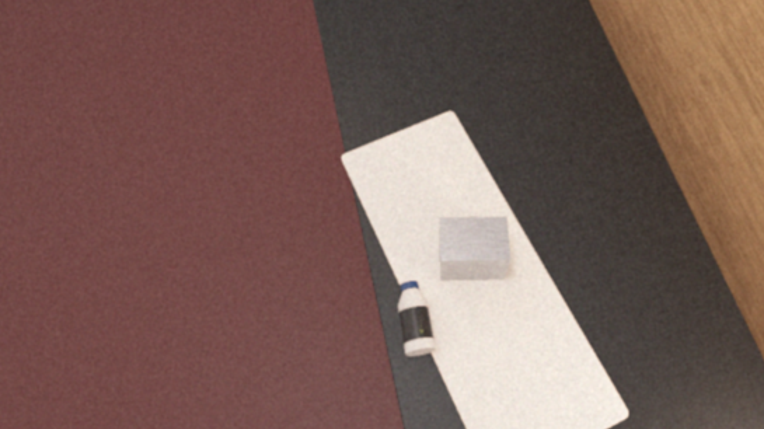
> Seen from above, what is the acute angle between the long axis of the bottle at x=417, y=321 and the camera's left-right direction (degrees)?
82°
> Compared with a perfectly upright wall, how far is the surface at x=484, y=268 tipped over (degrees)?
0°
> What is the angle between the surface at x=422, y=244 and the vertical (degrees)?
90°
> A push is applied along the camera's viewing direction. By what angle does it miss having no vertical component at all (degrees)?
66°
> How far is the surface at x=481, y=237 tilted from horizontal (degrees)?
0°
